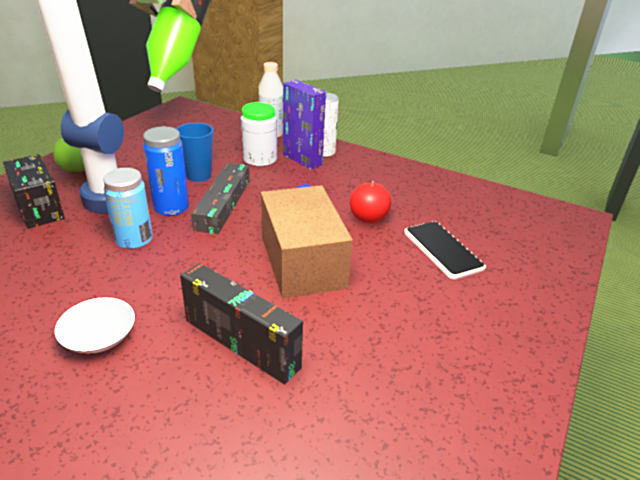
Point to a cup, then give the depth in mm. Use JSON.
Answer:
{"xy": [197, 150], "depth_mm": 1063}

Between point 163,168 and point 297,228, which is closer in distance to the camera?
point 297,228

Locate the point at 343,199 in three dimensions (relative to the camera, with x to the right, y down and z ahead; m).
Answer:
(0.047, -0.081, 1.080)

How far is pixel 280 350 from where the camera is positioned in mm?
665

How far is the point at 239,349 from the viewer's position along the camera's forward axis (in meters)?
0.726

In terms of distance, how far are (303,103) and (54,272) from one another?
0.568 meters

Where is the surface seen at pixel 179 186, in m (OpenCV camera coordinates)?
(-0.254, -0.097, 0.976)

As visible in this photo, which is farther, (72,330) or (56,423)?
(72,330)

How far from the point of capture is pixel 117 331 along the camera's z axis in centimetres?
75.7

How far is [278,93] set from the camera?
1.244m

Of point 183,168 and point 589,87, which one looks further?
point 589,87

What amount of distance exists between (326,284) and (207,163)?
41.5 cm

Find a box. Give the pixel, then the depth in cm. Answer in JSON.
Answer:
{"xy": [34, 191], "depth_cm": 92.7}

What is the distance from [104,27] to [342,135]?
144.3 cm

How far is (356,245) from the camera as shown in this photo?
954 millimetres

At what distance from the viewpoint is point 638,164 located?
230.5cm

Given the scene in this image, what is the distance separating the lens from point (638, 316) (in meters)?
1.957

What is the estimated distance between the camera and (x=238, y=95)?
129.49 inches

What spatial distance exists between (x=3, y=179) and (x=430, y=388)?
0.927 m
